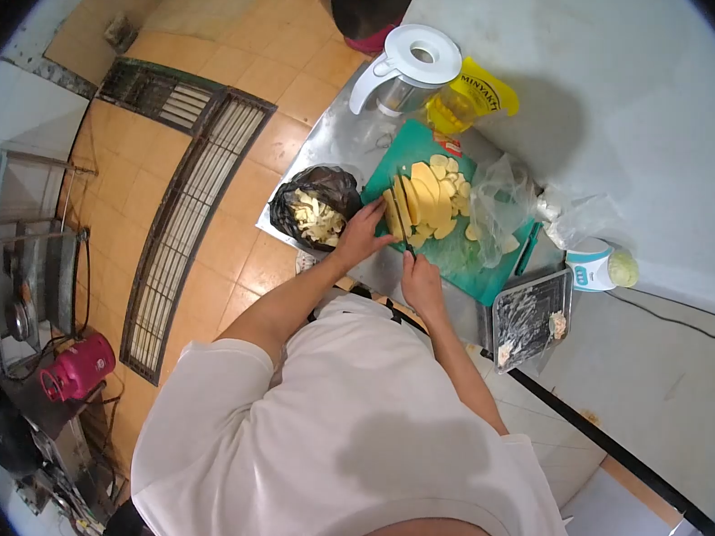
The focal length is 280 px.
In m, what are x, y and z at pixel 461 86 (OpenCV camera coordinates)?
(0.202, -0.364, 0.440)

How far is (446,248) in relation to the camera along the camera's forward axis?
654 millimetres

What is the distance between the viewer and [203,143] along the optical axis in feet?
4.232

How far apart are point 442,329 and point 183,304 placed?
1421mm

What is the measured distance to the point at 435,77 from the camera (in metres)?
0.363

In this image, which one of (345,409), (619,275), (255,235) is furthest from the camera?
(255,235)

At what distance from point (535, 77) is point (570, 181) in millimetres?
319

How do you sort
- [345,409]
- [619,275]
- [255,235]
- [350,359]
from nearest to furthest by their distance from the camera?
[345,409] → [350,359] → [619,275] → [255,235]

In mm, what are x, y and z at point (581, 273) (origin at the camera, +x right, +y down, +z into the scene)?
(708, 8, 673)

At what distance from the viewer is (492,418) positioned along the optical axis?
0.380 metres

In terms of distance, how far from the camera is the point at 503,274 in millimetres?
684

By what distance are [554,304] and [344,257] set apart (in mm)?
719

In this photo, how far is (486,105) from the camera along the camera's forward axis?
0.437m

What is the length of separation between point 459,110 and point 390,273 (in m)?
0.444

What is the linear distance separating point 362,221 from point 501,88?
389 mm

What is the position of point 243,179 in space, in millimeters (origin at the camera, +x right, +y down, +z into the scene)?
(-592, -465, 1317)

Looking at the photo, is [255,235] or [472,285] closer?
[472,285]

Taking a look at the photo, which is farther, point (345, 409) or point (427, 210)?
point (427, 210)

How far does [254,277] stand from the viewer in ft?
4.694

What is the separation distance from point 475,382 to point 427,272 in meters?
0.221

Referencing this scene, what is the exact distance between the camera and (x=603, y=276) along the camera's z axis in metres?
0.593

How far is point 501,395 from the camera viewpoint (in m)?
1.774
